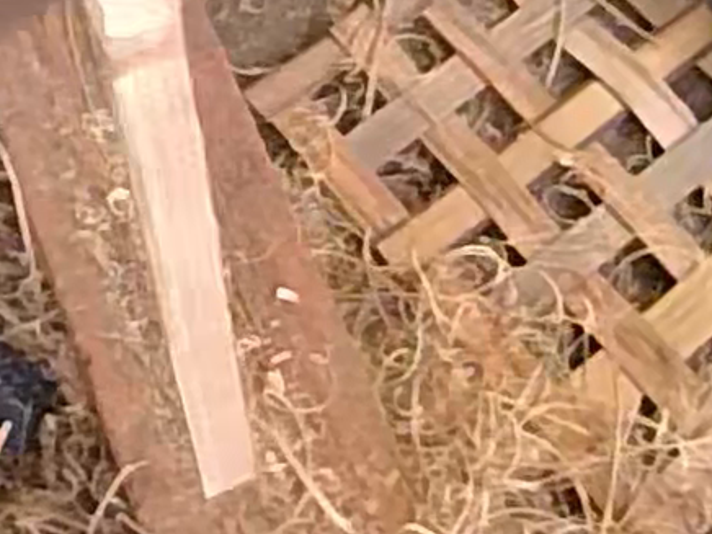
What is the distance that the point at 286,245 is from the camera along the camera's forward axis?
518mm

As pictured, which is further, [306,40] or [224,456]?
[306,40]

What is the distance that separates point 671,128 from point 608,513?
0.668ft

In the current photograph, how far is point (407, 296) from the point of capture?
21.43 inches

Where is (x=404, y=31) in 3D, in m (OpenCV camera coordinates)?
(0.025, -0.124, 0.604)

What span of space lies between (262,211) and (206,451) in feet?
0.39

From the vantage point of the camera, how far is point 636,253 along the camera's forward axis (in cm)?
56.9

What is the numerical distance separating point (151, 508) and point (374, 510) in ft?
0.30

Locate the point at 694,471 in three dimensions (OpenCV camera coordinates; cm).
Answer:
(15.2, 9.1, 53.4)

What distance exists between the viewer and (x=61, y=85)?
539 millimetres

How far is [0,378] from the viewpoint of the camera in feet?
1.67

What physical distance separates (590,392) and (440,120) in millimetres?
155

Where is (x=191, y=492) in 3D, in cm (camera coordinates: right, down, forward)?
(-6.7, 9.2, 48.0)

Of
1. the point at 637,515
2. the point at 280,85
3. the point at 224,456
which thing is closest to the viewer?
the point at 224,456

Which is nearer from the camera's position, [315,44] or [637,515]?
[637,515]

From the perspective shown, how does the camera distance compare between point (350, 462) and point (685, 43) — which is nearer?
point (350, 462)

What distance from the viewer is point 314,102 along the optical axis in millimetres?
577

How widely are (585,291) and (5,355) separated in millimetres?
273

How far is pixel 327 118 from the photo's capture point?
58.0 cm

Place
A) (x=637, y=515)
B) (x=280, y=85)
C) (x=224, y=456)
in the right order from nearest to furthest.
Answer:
(x=224, y=456) < (x=637, y=515) < (x=280, y=85)

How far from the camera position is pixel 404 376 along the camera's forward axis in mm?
526

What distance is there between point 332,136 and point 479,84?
8.3 cm

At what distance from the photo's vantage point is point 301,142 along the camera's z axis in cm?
57.2
